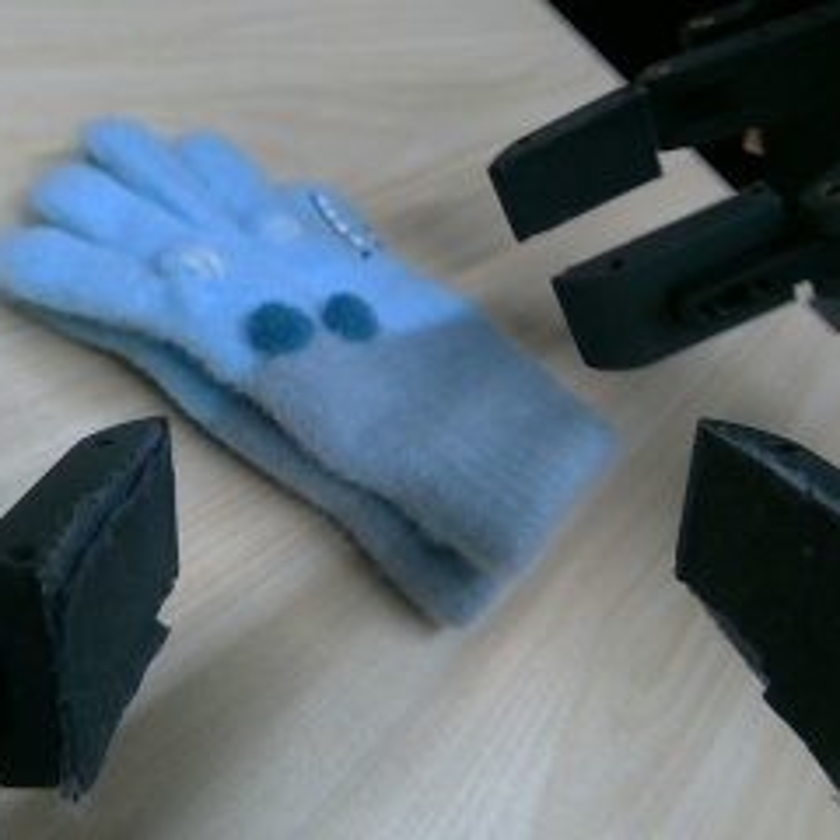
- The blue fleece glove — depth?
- 15.2 centimeters
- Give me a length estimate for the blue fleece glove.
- 12.6 centimeters
